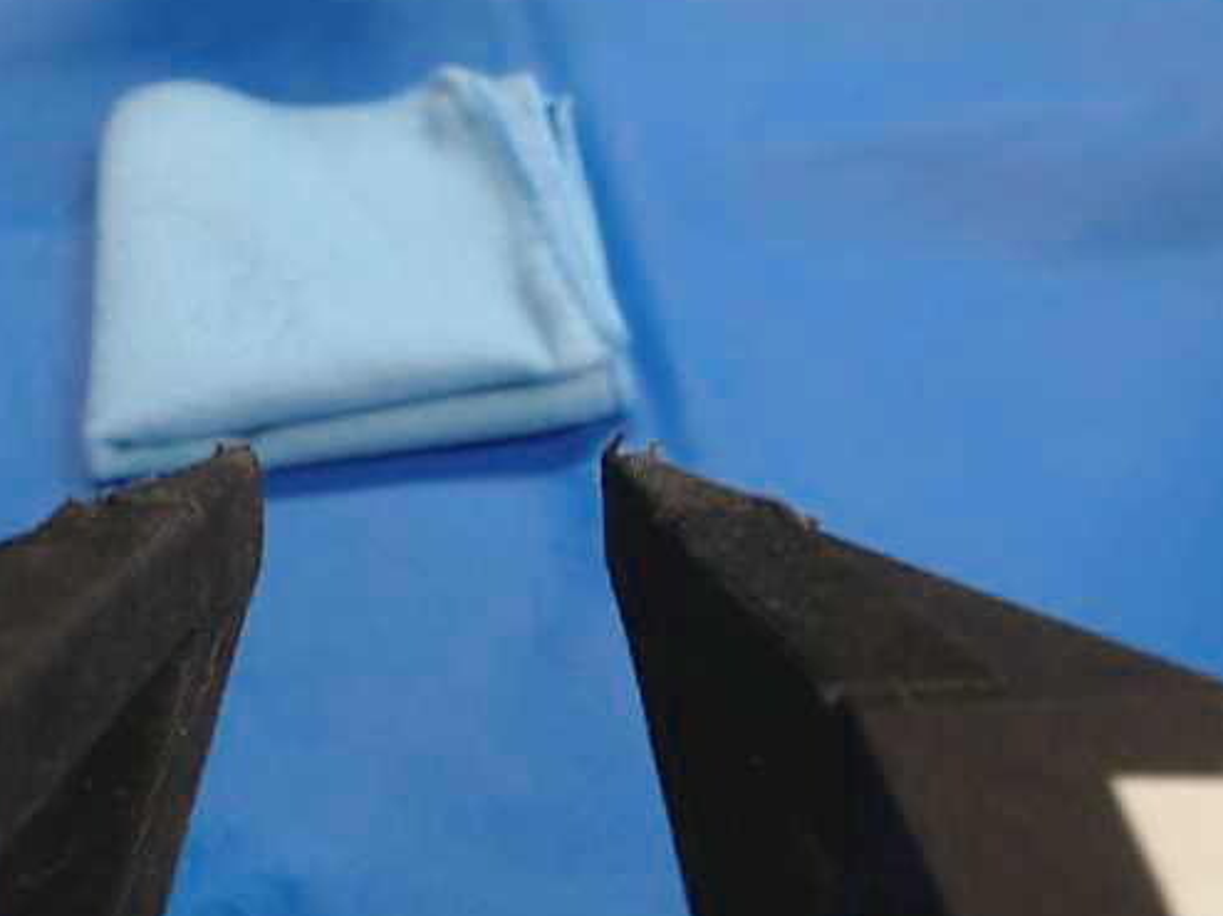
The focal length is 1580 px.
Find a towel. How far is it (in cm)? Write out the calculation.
Position in the image: (335, 278)
Opposite edges: (95, 283), (603, 244)
Size in the image = √((603 - 95)² + (283 - 244)²) = 509 px
Actual size ≈ 14.8 cm
Distance = focal length · actual size / size in the image = 1580 · 14.8 / 509 = 45.9 cm
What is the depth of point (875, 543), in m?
0.391
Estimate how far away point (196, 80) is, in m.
0.547
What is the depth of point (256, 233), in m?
0.462
